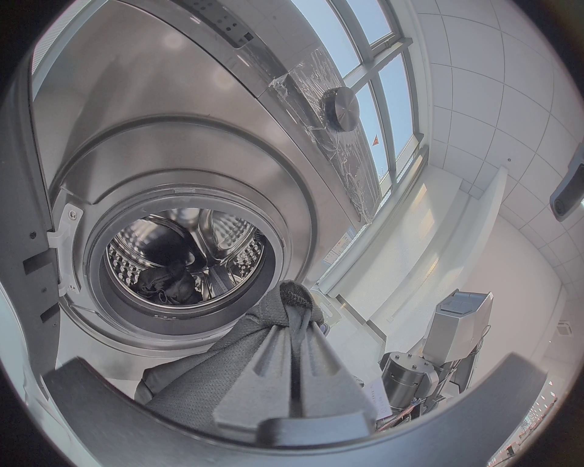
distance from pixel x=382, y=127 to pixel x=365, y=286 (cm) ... 206.6
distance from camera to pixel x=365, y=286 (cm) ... 213.6
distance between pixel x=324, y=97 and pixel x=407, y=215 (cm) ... 261.4
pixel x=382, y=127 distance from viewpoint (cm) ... 133.1
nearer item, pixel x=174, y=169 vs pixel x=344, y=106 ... pixel x=174, y=169
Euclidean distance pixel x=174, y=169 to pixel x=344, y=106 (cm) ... 20.6
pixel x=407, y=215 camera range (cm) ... 209.3
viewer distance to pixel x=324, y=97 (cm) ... 14.9
